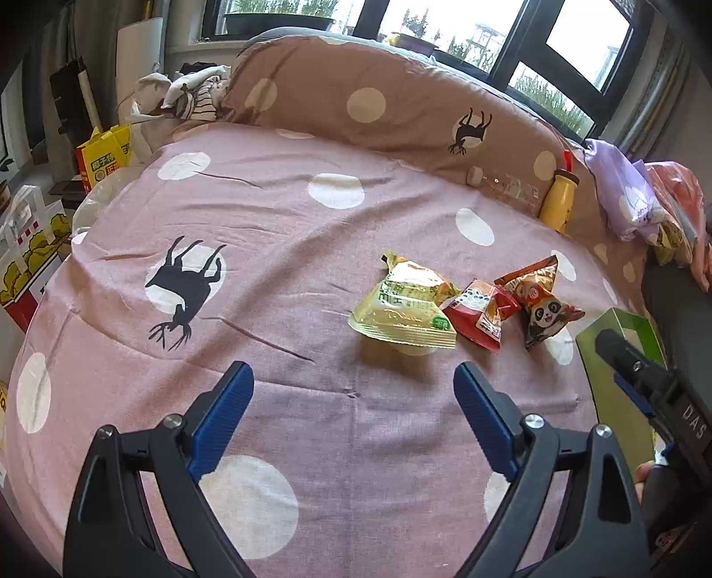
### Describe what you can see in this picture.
Three small snack packets lie on a pink cloth with white spots and dark deer, with a yellow bottle, some bags and a green box around the edges and windows behind.

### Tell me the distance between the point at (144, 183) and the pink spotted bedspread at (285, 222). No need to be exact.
Around 20 cm.

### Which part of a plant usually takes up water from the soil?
The roots

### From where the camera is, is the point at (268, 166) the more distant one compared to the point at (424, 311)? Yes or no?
Yes.

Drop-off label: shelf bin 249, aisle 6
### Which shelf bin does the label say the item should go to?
It should go to shelf bin 249.

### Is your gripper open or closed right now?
It's open.

